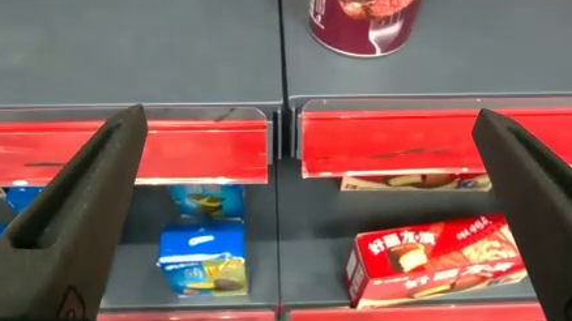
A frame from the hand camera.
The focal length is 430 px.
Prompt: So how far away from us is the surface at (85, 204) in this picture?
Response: 8.4cm.

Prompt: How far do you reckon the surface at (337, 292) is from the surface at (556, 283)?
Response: 49.1cm.

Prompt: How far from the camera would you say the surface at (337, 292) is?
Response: 55.8cm.

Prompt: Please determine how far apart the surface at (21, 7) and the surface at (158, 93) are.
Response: 13.1cm.

